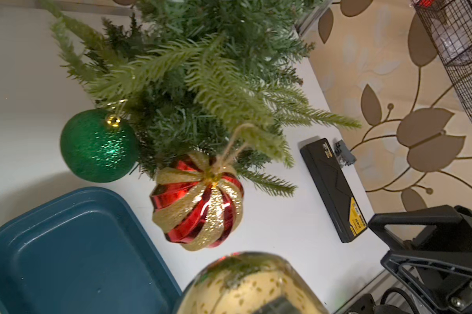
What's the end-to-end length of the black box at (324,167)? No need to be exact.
Approx. 24 centimetres
